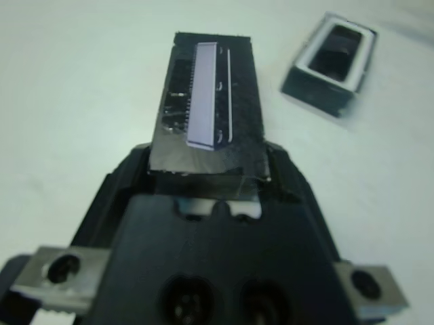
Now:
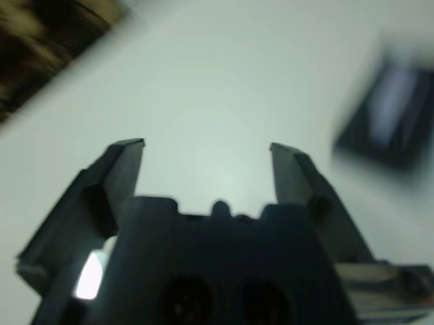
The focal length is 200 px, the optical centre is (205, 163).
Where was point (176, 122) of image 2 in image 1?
[91, 21]
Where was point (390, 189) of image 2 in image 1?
[327, 111]
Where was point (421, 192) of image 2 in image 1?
[350, 116]
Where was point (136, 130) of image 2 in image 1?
[25, 25]
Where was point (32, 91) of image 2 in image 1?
out of view
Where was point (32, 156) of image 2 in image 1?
out of view
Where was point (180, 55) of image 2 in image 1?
out of view
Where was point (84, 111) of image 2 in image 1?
out of view
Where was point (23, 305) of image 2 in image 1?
out of view
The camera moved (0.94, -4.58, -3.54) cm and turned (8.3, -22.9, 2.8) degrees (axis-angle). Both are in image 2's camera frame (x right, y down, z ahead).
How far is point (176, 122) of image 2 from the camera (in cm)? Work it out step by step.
Same point in image 1: (91, 21)
Lens distortion: small
Without the rotation = (91, 21) rotated by (-8.3, 22.9, -2.8) degrees = (181, 78)
Parallax in y = 78 − 122 = -44 px
Pixels from centre = 78 − 163 = -85 px
Depth = (focal length × move down − pixels from centre × move ahead) / parallax = (200 × (-4.58) − (-85) × (-3.54)) / (-44) = (-916 − 300.9) / (-44) = -1216.9 / (-44) = 27.7 cm
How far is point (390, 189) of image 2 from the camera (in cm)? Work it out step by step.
Same point in image 1: (327, 111)
Lens distortion: small
Without the rotation = (327, 111) rotated by (-8.3, 22.9, -2.8) degrees = (470, 115)
Parallax in x = 470 − 390 = 80 px
Pixels from centre = 470 − 205 = 265 px
Depth = (focal length × move right − pixels from centre × move ahead) / parallax = (200 × 0.94 − 265 × (-3.54)) / 80 = (188 − (-938.1)) / 80 = 1126.1 / 80 = 14.1 cm
